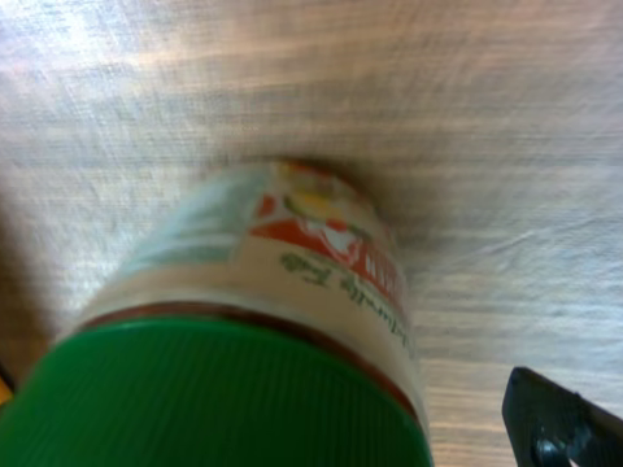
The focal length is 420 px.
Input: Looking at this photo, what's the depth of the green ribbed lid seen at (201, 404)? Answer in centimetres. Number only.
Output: 5.0
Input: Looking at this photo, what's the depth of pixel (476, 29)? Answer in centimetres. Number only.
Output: 8.9
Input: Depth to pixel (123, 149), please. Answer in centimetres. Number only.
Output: 11.1
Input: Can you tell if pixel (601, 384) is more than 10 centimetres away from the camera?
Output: yes
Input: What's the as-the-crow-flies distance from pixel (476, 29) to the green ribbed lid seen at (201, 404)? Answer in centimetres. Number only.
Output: 8.9
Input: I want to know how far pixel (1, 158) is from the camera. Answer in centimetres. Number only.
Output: 11.5
